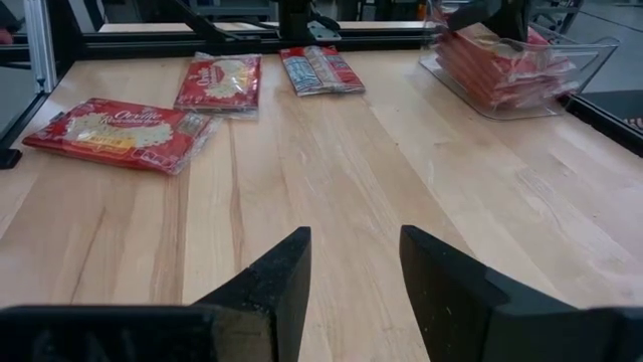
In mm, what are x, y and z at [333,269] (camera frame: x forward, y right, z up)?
(254, 7, -68)

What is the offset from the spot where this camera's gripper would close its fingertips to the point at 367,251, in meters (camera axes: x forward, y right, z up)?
(0.160, 0.025, -0.038)

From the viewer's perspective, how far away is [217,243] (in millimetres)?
265

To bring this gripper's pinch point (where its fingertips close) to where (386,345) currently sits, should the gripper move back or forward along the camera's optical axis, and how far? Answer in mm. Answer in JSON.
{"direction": "forward", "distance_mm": 104}

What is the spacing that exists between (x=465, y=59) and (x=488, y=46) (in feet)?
0.133

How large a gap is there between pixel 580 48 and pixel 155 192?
0.529 metres

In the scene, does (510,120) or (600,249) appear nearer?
(600,249)

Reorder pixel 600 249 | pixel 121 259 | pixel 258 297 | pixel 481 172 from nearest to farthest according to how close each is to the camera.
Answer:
1. pixel 258 297
2. pixel 121 259
3. pixel 600 249
4. pixel 481 172

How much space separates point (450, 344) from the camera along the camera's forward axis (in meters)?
0.073

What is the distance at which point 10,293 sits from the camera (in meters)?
0.223

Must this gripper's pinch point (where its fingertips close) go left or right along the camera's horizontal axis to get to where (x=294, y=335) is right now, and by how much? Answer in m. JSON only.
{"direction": "left", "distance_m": 0.018}

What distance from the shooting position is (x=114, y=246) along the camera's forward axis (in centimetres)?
25.6

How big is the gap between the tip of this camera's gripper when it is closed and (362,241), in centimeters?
17.2

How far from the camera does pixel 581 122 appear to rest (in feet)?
1.510

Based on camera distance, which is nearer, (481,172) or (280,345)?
(280,345)

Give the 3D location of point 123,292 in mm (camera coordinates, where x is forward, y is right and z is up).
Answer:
(229, -142, -77)

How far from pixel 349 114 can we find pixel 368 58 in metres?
0.208

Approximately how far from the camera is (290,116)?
16.61 inches

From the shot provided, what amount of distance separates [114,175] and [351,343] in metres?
0.271

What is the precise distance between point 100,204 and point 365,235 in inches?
9.29

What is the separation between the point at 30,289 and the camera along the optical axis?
22.7 cm

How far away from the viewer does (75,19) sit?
478 millimetres

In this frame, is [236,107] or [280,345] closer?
[280,345]

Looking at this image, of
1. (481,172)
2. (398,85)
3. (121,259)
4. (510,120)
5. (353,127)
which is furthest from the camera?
(398,85)

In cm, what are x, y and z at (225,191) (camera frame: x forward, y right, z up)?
(31.1, -9.4, -0.8)

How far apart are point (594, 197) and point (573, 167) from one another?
5.1 centimetres

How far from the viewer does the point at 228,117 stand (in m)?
0.410
